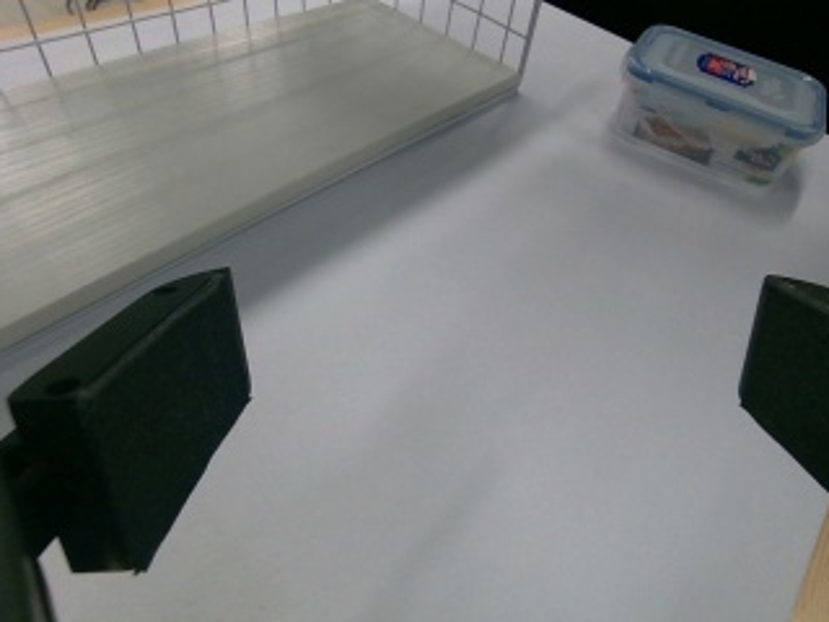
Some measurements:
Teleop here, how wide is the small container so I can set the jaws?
4.7 in
